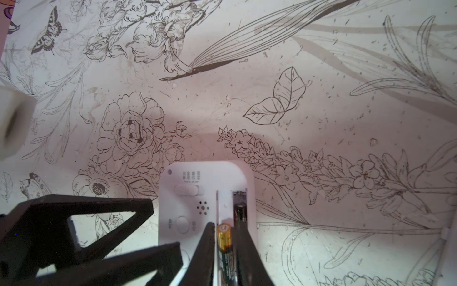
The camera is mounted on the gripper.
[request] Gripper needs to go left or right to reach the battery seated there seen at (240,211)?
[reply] Right, judging by the image.
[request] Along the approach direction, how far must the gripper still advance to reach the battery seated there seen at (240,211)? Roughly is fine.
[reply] It's 2 cm.
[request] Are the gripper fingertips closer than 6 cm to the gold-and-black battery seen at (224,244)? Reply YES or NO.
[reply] YES
